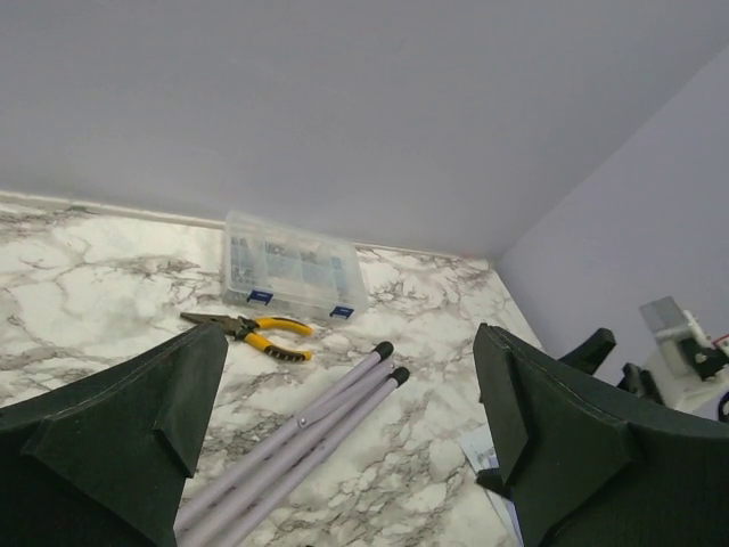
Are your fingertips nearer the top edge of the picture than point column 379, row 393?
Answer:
Yes.
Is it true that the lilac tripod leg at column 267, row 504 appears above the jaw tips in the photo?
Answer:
No.
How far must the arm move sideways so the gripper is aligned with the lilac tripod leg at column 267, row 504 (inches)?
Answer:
Probably 3.2 in to the left.
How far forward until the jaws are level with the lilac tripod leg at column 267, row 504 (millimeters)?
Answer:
15 mm ahead.
